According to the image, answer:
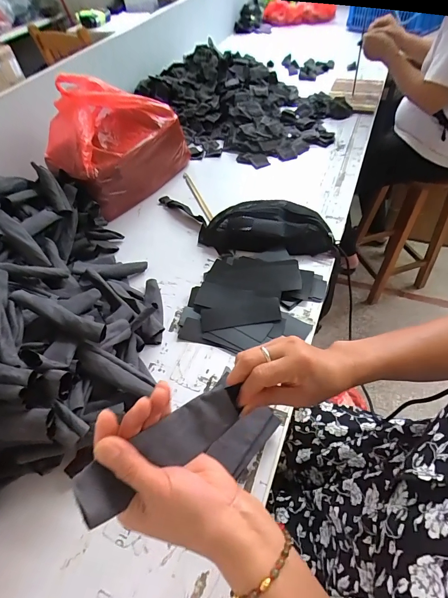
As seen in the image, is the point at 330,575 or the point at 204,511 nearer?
the point at 204,511

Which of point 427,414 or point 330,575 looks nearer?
point 330,575

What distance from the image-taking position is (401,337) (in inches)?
15.30

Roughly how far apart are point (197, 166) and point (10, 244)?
0.606 meters

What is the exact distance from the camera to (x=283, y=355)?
318 millimetres

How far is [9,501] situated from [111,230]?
0.567 meters

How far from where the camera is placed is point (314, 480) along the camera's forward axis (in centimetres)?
51.8

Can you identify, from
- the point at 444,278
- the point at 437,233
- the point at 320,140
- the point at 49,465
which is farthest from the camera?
the point at 444,278

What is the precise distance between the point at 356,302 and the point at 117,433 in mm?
1506

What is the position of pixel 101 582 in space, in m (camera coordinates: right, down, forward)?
(-0.151, 0.349, 0.408)

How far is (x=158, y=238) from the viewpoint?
819 mm

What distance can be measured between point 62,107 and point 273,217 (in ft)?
1.824

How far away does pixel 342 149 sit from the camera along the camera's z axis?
3.320 ft

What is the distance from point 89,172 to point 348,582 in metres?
0.827

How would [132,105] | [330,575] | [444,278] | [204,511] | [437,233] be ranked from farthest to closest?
[444,278] > [437,233] > [132,105] > [330,575] > [204,511]

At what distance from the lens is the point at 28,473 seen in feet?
1.565

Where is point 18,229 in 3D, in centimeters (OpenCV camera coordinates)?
(-38.4, -13.0, 61.8)

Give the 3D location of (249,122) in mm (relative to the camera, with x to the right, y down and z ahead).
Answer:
(80, -557, 1046)

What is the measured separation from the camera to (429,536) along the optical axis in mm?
225

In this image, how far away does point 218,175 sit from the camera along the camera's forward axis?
3.311 ft

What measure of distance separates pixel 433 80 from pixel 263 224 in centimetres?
64.5

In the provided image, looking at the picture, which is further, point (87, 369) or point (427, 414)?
point (427, 414)

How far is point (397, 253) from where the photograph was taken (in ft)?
4.617
